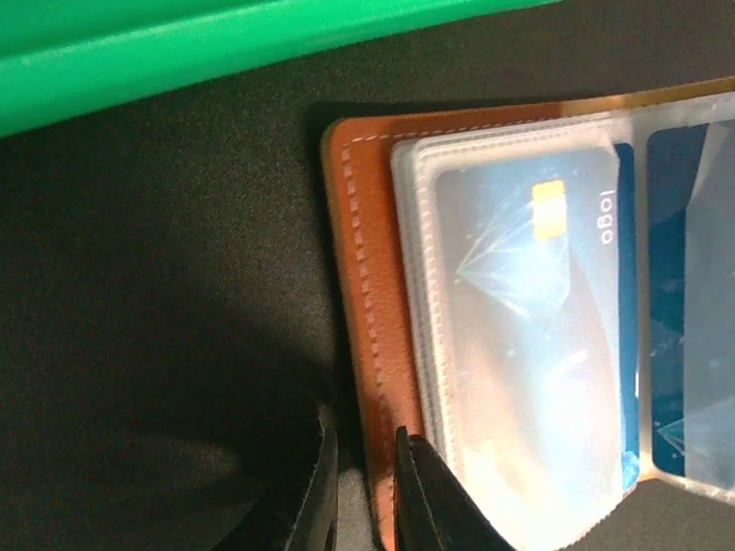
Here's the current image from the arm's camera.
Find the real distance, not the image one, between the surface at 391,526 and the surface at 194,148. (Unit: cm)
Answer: Best guess: 8.4 centimeters.
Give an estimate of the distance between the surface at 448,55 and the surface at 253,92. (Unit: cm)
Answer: About 4.1 centimeters.
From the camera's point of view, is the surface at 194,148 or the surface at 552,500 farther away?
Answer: My answer is the surface at 552,500.
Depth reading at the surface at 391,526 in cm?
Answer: It's 10.2 centimeters away.
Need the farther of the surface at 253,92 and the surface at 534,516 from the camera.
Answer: The surface at 534,516 lies farther out.
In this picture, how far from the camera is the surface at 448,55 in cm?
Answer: 9.9 centimeters or so.
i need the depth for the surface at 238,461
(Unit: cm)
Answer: 9.0 centimeters.
